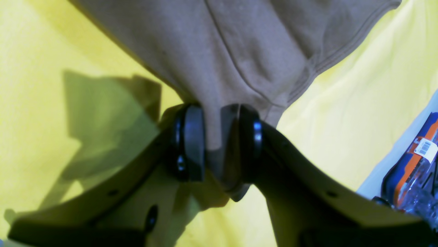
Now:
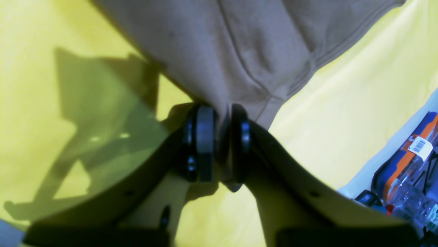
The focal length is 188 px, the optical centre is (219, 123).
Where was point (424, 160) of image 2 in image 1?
[430, 161]
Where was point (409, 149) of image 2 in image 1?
[415, 151]
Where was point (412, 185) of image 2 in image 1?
[421, 187]
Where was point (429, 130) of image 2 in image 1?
[433, 131]
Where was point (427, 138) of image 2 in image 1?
[432, 139]
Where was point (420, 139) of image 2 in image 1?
[425, 141]
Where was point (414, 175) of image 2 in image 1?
[422, 177]
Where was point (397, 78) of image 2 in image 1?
[401, 81]
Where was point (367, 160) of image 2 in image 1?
[374, 165]
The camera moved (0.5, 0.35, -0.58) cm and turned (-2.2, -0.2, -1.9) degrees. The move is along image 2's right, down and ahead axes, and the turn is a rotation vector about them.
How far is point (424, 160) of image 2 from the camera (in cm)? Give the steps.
In image 1: (430, 161)
Lens distortion: too large to triangulate
Depth ≈ 34.5 cm
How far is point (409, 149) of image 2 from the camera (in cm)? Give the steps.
In image 1: (415, 151)
Lens distortion: small
Without the rotation = (415, 151) rotated by (2.2, 0.2, 1.9) degrees = (414, 150)
Disparity in x = 414 − 409 = 5 px, too small to triangulate
Depth ≈ 34.9 cm
